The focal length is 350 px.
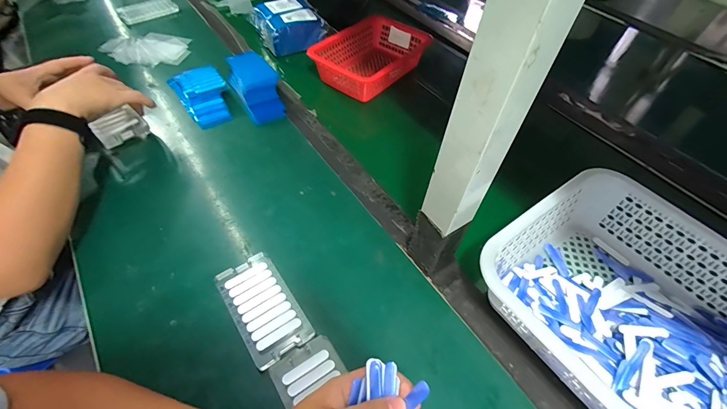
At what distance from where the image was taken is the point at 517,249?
42.2 centimetres

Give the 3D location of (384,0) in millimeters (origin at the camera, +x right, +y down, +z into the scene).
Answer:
(61, -580, 998)

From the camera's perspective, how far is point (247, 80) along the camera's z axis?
64.0 centimetres

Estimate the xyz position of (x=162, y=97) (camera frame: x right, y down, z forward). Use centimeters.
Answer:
(-36.9, -19.7, 64.6)

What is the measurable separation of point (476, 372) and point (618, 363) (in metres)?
0.14

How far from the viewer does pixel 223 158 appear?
55.3 cm

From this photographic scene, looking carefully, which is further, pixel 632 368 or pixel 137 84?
pixel 137 84

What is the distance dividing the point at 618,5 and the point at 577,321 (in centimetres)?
155.8

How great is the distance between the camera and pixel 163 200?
49.5 centimetres

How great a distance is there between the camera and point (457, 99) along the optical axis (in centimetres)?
27.2

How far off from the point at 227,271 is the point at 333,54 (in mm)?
490

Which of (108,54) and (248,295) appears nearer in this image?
(248,295)

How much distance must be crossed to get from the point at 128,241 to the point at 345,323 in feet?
1.00

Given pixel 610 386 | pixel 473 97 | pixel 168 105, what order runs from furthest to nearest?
1. pixel 168 105
2. pixel 610 386
3. pixel 473 97

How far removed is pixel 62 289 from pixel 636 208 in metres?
0.89

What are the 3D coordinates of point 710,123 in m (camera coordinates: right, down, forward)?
(1.657, -0.386, 1.679)

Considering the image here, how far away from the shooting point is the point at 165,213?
481 millimetres

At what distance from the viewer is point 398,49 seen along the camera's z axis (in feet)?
2.55

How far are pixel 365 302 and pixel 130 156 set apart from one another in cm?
44.4

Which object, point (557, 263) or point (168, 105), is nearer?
point (557, 263)

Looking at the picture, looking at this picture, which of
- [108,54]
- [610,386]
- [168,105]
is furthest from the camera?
[108,54]

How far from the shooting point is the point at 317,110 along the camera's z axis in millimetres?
765

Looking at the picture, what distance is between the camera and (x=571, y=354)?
1.210ft
